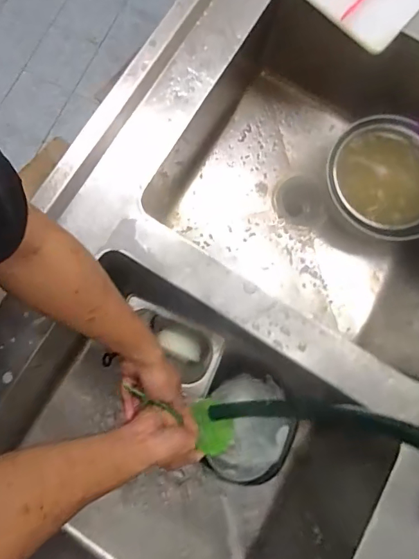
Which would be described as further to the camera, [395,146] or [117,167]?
[395,146]

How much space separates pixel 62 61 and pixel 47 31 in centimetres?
13.9

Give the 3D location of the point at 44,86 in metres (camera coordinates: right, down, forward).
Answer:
(-0.600, -0.711, 1.499)

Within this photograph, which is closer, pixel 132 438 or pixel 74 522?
pixel 132 438

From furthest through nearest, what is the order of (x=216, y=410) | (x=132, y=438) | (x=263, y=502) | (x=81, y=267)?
(x=263, y=502), (x=216, y=410), (x=132, y=438), (x=81, y=267)

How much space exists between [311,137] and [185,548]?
2.715ft

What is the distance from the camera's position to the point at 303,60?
2.887ft

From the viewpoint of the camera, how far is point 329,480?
76.1cm

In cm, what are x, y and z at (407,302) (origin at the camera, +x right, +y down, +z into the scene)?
(33.8, 2.4, 80.6)

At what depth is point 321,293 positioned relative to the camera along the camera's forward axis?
0.948 m

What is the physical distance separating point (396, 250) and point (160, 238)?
0.510 metres

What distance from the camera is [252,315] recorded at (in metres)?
0.623

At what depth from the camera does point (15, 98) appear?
4.941 ft

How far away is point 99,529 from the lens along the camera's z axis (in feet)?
2.883

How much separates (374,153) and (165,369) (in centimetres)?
56.1

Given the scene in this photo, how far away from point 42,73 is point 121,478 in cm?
145.2

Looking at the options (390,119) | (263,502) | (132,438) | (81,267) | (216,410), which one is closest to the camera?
(81,267)

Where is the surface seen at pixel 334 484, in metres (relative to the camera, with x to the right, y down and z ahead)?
(0.182, 0.284, 0.746)

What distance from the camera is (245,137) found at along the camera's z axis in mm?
945

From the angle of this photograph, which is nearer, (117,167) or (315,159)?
(117,167)

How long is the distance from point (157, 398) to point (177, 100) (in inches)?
16.51

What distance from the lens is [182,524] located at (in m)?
0.931

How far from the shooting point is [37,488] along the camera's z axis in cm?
47.5
